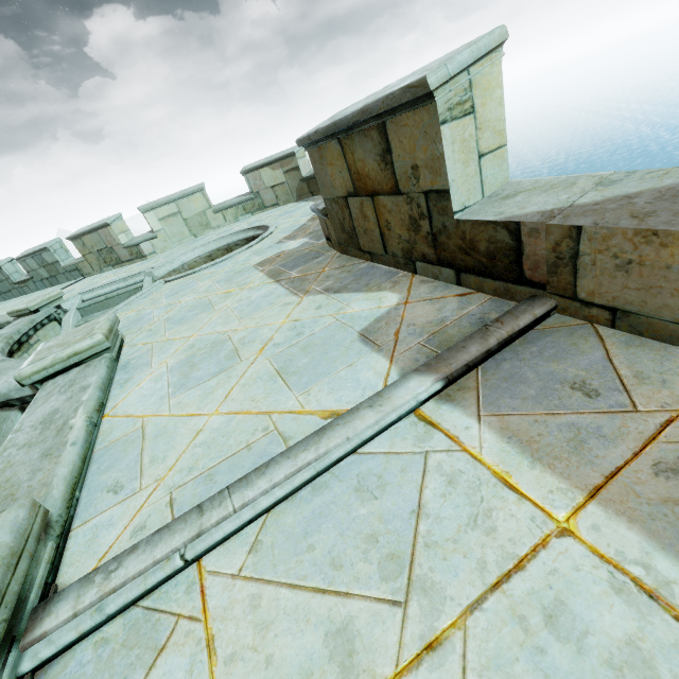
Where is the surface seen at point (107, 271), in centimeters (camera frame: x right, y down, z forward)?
(-838, -247, 1227)

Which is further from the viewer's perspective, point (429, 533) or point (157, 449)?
point (157, 449)

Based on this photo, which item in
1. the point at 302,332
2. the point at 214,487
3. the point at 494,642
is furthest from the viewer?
the point at 302,332

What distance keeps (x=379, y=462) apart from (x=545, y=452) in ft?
2.32

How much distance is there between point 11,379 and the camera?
429 centimetres

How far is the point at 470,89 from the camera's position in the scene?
2.21 m

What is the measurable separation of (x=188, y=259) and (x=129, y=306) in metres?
3.71

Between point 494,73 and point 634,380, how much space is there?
209cm

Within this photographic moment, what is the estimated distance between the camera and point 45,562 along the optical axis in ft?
5.34

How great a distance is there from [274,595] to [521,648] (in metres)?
0.83

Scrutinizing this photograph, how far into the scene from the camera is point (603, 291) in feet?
5.90

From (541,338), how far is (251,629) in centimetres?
196

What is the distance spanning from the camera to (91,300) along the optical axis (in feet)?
29.8

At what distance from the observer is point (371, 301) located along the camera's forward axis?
3111mm

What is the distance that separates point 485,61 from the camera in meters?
2.18

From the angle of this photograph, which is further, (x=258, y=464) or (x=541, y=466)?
(x=258, y=464)

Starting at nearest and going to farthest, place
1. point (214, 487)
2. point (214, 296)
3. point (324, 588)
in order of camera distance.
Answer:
point (324, 588) < point (214, 487) < point (214, 296)

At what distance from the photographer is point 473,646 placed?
0.98 meters

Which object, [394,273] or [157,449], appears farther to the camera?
[394,273]

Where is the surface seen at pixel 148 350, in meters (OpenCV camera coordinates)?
(-2.23, 0.13, 3.95)

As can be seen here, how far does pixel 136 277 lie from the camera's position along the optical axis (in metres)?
8.96

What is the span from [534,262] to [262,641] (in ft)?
7.51

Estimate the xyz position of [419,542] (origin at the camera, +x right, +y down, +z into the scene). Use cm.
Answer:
(30, 76, 126)
